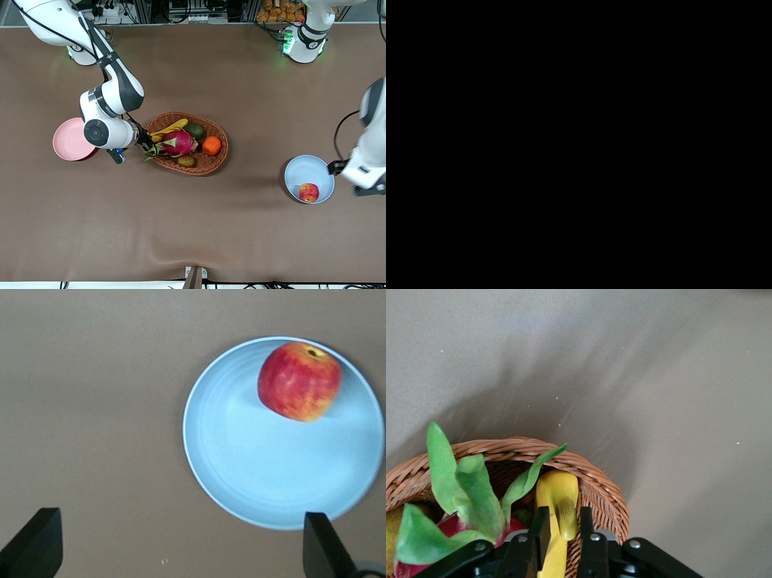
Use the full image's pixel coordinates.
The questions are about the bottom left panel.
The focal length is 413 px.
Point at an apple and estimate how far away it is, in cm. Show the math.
Pixel: (299, 380)
Edges: (264, 364), (335, 399)
Span in pixels = sqrt((335 - 264)^2 + (399 - 364)^2) = 79 px
Actual span: about 6.9 cm
Distance = focal length * actual span / span in pixels = 413 * 6.9 / 79 = 36.1 cm
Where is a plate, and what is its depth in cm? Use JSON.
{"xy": [269, 477], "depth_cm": 44.1}
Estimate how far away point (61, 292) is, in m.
0.478
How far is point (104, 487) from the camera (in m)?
0.499
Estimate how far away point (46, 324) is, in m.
0.488
